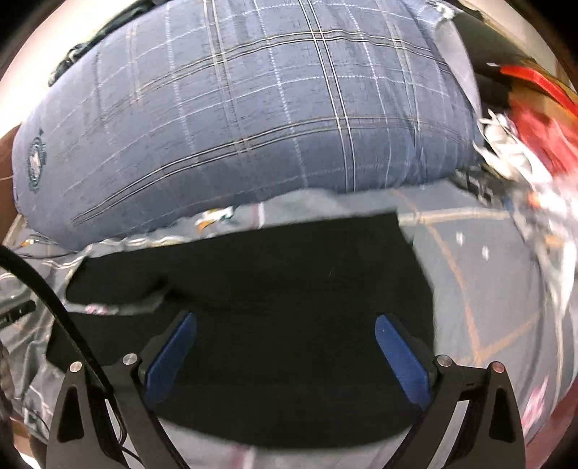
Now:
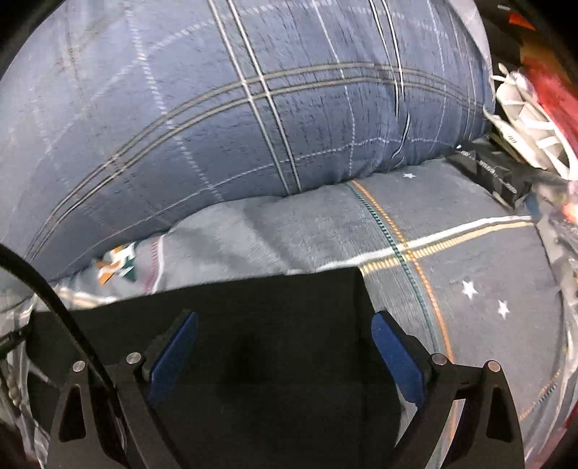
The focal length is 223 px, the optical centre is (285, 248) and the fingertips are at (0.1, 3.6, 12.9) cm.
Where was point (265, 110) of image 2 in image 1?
[346, 135]
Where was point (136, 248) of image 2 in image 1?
[235, 209]
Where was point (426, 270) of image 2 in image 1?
[434, 230]
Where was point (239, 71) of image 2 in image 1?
[335, 111]
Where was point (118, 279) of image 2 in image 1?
[220, 224]
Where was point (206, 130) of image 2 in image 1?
[311, 139]
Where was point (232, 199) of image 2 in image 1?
[313, 187]
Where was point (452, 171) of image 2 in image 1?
[452, 186]
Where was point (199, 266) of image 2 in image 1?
[297, 217]
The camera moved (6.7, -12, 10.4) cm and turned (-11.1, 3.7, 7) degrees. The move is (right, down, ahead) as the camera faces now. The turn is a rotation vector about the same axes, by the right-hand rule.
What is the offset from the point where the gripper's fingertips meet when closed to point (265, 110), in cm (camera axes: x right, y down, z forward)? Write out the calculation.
Match in image 1: (346, 135)
Lens distortion: too large to triangulate
Estimated depth ≈ 16.3 cm
Right of the camera ≈ -1.7 cm
Down from the camera ≈ -11.9 cm
Offset = (right, down, depth) - fingertips = (-1.7, -11.9, 16.3) - (0.1, 3.6, 12.9) = (-1.8, -15.5, 3.4) cm
Is that point where the fingertips would close? no
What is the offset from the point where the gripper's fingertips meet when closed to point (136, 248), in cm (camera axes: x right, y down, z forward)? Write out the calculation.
Match in image 1: (235, 209)
Lens distortion: significant, but it mostly cancels in the depth
Without the rotation = (235, 209) rotated by (11.1, -3.7, -7) degrees = (209, 169)
Disparity in y = 169 - 248 = -79 px
Pixels from centre = 169 - 248 = -79 px
Depth = (focal length * move down - pixels from centre * move ahead) / disparity = (223 * (-12) - (-79) * 10.4) / (-79) = (-2676 - (-821.6)) / (-79) = -1854.4 / (-79) = 23.5 cm
Right of the camera ≈ -18.7 cm
Down from the camera ≈ -0.1 cm
Offset = (right, down, depth) - fingertips = (-18.7, -0.1, 23.5) - (0.1, 3.6, 12.9) = (-18.8, -3.7, 10.6) cm
Is that point where the fingertips would close? no
